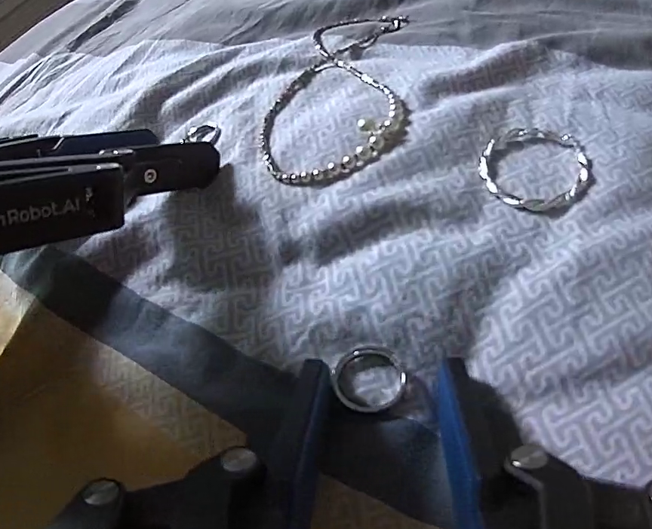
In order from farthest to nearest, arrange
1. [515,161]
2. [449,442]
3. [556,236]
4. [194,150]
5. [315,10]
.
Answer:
[315,10] → [194,150] → [515,161] → [556,236] → [449,442]

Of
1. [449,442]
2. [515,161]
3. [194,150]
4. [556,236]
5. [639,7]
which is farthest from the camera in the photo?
[639,7]

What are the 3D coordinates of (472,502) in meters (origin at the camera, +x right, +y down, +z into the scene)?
(0.024, 0.042, 0.070)

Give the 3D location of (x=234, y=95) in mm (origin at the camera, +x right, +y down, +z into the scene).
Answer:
(-50, -87, 228)

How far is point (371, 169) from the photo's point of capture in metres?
0.165

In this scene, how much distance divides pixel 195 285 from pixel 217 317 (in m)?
0.017

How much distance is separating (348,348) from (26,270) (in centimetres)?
15.9

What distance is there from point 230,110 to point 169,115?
40 mm

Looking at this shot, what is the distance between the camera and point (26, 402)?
142 mm

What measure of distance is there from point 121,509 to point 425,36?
24.2cm

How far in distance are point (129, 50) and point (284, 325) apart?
30.6cm

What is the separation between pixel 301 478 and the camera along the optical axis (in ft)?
0.263

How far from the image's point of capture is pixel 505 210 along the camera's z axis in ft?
0.457

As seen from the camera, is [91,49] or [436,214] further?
[91,49]

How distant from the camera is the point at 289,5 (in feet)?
0.957

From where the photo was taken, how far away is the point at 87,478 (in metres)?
0.119

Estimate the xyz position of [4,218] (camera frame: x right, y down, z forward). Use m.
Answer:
(-0.089, -0.012, 0.104)

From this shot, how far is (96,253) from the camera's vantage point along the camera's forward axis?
0.177m

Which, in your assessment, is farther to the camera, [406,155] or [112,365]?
[406,155]

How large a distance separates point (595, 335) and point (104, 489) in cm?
12.0

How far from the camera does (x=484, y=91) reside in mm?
178

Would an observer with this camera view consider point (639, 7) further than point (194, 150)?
Yes

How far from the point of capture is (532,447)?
0.076m
